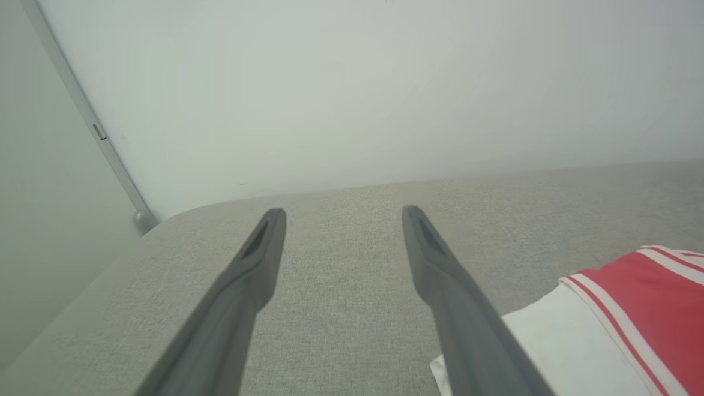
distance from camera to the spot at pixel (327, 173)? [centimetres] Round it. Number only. 67
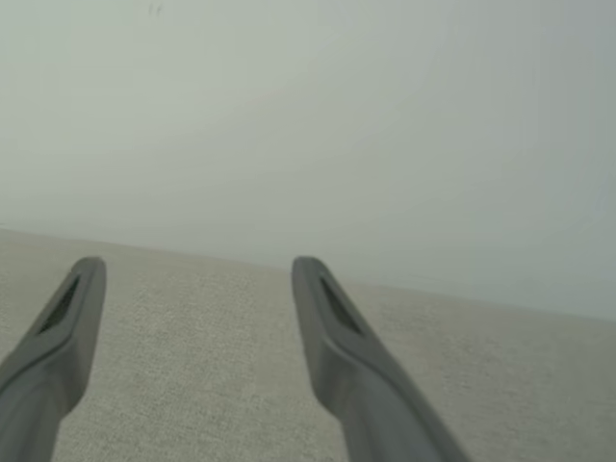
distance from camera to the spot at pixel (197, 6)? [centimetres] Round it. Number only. 58
